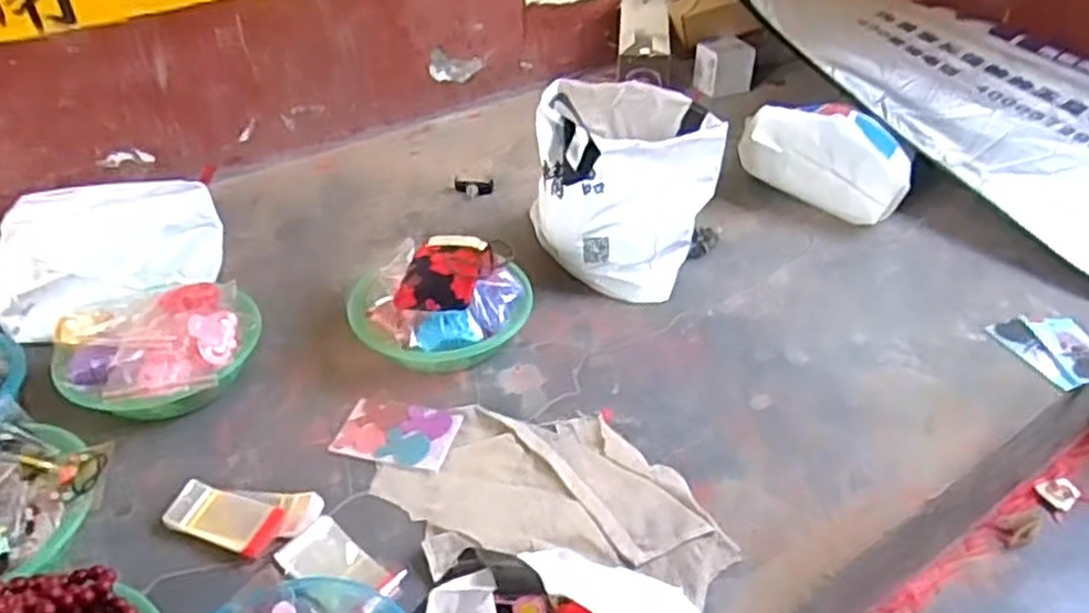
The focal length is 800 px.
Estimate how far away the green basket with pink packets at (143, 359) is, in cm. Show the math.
Edge pixels: (52, 382), (262, 327)
Physical size ≈ 26.9 cm
Size in the image = √((262 − 52)² + (382 − 327)²) = 217 px
Distance from the camera = focal length × physical size / size in the image = 800 × 26.9 / 217 = 99.2 cm
